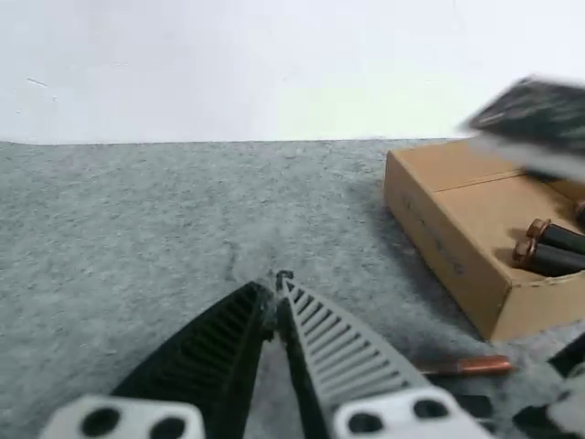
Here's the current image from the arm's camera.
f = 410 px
Which is at a greater distance from the camera, the box at pixel [457, 241] or the spot at [430, 184]?
the spot at [430, 184]
The spot at [167, 138] — depth?
478 mm
Give me the depth of the spot at [145, 115].
464 mm
camera to the spot at [425, 139] distance pls
454 mm
